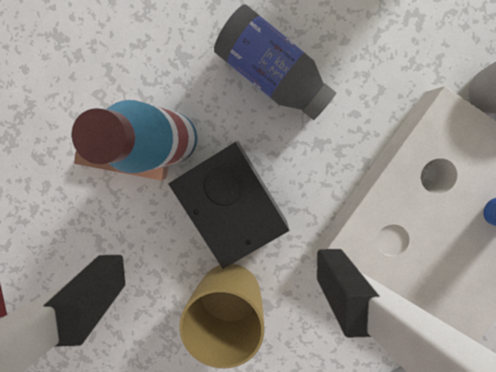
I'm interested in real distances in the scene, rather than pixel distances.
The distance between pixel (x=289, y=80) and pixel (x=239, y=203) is 4.4 inches.
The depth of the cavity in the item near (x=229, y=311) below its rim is 2.5 inches.
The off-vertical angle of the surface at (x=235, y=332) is 5°.
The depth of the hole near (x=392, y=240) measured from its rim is 0.2 inches.
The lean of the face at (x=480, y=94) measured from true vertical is 10°.
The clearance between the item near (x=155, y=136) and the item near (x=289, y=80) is 2.4 inches.
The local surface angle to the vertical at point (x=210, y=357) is 1°.
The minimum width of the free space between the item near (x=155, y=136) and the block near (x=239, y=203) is 0.5 inches.
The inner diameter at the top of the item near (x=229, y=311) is 2.6 inches.
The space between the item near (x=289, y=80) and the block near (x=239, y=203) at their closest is 1.9 inches.
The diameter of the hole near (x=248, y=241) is 0.2 inches.
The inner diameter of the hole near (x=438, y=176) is 1.2 inches.
